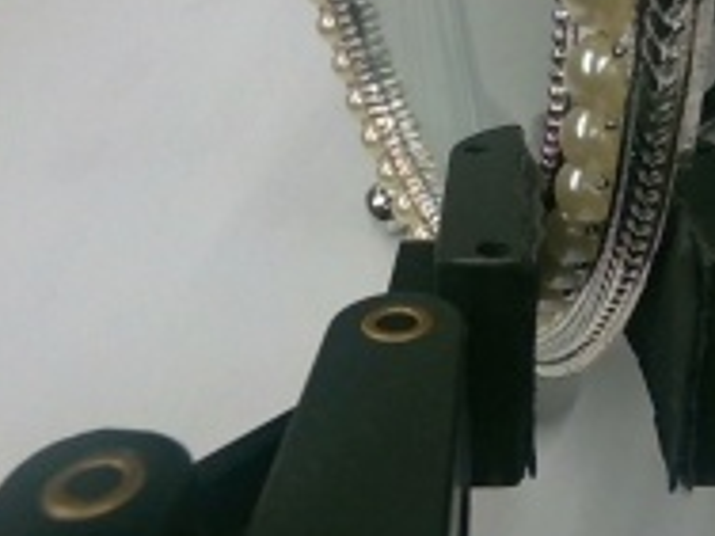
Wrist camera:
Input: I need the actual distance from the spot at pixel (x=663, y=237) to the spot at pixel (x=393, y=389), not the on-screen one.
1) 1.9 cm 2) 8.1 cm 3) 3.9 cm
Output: 3
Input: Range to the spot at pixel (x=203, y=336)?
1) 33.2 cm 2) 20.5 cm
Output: 2
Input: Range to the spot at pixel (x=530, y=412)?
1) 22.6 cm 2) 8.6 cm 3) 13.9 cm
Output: 2
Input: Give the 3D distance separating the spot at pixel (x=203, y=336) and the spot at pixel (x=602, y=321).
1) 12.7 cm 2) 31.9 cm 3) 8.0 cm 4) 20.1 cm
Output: 1
